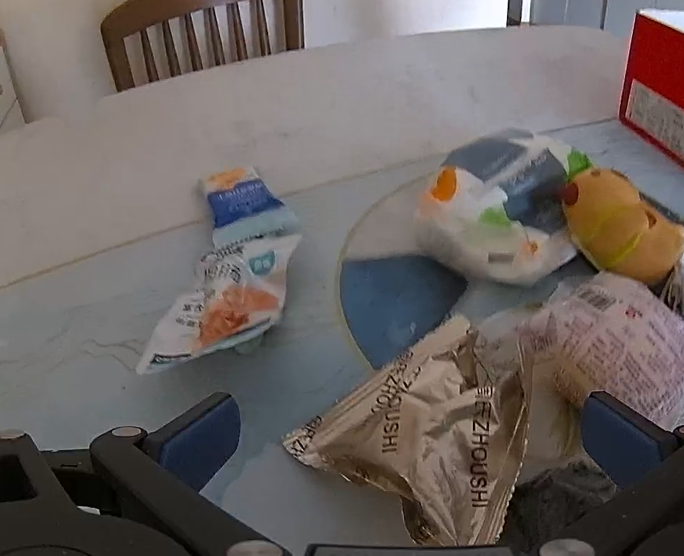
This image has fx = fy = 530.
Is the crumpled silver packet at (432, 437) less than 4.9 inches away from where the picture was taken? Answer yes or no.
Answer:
no
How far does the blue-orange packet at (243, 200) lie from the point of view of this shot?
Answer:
12.9 inches
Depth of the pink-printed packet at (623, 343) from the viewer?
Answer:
7.5 inches
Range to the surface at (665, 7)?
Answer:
73.5 inches
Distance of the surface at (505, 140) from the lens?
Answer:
12.2 inches
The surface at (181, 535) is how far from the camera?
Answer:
2.6 inches
